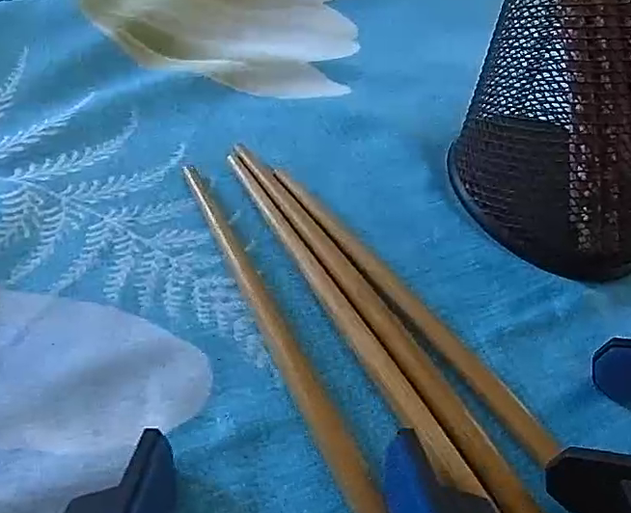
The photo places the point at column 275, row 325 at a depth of 6 in.
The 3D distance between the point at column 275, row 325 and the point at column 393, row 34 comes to 7 in.
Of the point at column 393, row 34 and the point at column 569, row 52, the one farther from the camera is the point at column 393, row 34.
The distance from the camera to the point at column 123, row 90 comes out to 8 in.
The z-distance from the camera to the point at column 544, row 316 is 7 in.
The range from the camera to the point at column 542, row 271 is 7 in.
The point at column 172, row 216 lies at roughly 7 in from the camera.
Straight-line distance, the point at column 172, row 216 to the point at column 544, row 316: 4 in.
